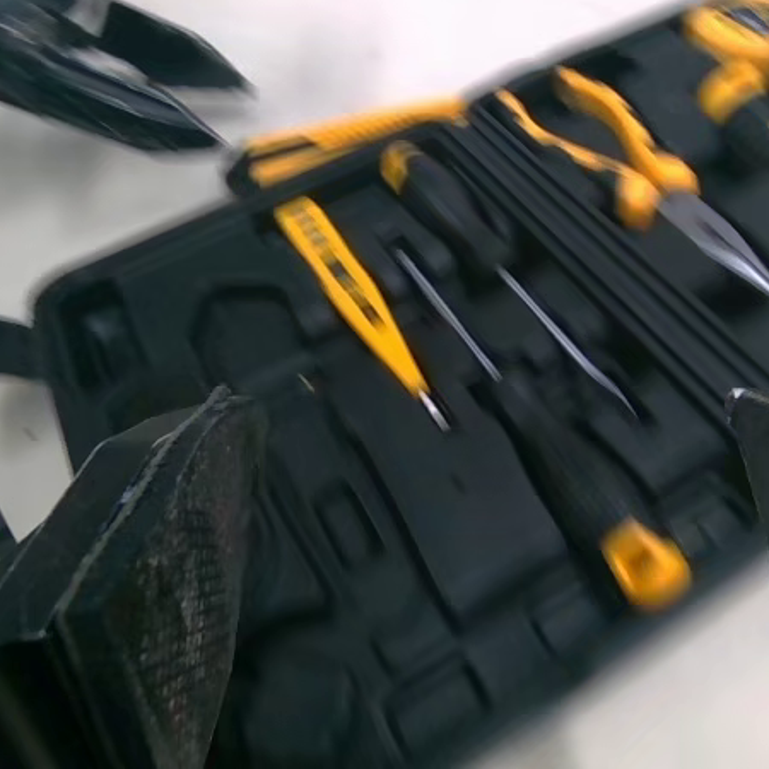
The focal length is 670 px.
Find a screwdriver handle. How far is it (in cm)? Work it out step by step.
Pixel: (597, 504)
Edge pixels: (504, 376), (667, 604)
Apparent size = sqrt((667 - 504)^2 + (604 - 376)^2) = 280 px
True size ≈ 8.6 cm
Distance = focal length * true size / apparent size = 670 * 8.6 / 280 = 20.6 cm
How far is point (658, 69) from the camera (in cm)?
30.8
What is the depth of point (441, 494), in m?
0.21
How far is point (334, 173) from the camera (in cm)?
28.8
